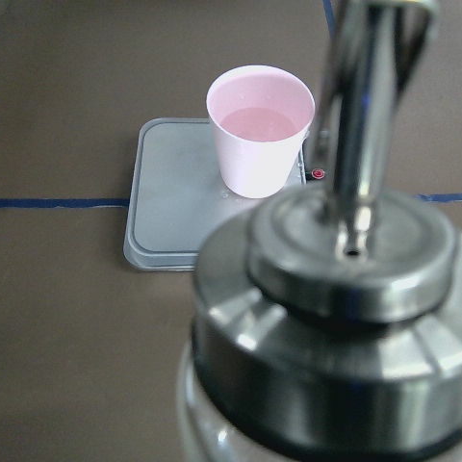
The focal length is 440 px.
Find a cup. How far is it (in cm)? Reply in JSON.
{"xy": [261, 106], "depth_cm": 35.7}
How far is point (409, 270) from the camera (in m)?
0.146
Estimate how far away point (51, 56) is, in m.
0.498
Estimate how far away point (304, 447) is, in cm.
12.9
